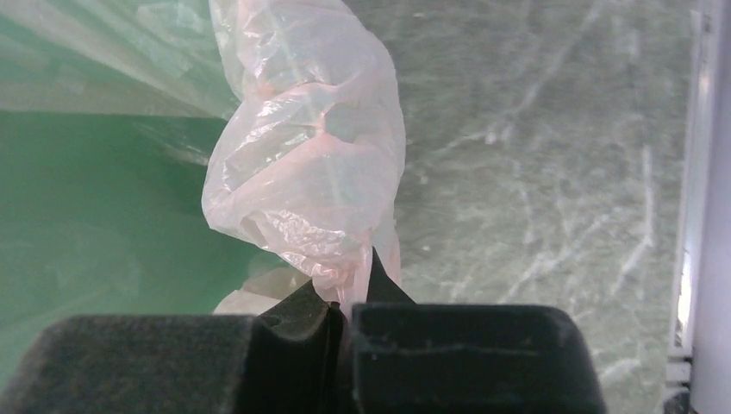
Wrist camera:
**In this picture, how far from the camera is point (185, 296)?**
0.342 m.

**Tell me the distance between the camera and point (492, 178).**
0.365 m.

**distance camera point (226, 161)**
0.136 m.

**Which has the larger depth value, point (627, 278) or point (299, 165)?**
Point (627, 278).

**Can you estimate how far point (492, 178) is from point (627, 278)?**
0.176 m.

**Estimate how far from the lens point (676, 107) is.**
0.361 m.

**does point (702, 393) sit further than 0.8 m away from the lens
True or false?**
False.

